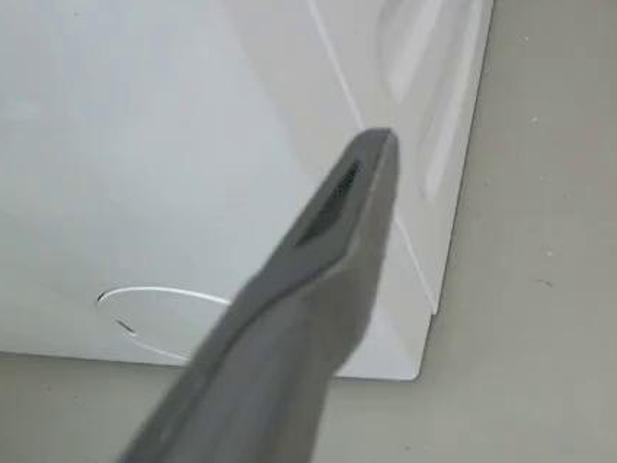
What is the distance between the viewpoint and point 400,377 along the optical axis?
458mm

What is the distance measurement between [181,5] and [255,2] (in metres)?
0.03

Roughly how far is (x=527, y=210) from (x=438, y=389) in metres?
0.15

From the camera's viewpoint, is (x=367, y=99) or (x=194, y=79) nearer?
(x=194, y=79)

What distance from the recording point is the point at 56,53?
10.29 inches

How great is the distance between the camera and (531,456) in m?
0.44

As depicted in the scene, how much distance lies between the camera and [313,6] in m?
0.28

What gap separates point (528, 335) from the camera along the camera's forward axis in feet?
1.57

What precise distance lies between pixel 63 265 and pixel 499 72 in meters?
0.38

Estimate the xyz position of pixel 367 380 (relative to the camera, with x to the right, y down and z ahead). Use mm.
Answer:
(40, 97, 501)

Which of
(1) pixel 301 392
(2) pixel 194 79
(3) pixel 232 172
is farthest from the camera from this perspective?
(3) pixel 232 172

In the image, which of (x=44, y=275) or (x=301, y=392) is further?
(x=44, y=275)

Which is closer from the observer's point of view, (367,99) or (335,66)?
(335,66)

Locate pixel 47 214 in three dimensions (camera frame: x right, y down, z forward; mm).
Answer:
(-112, -10, 367)

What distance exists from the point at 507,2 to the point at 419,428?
419 millimetres

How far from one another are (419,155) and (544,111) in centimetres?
20.7

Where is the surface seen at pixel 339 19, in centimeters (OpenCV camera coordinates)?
(1.1, -9.0, 30.7)

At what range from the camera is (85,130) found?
0.30 meters

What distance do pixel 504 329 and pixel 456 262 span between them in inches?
2.54

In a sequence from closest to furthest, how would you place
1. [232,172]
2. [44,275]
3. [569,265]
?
[232,172]
[44,275]
[569,265]

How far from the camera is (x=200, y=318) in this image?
435 mm

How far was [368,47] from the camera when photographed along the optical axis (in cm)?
34.3

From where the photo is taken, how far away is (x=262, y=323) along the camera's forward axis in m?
0.08
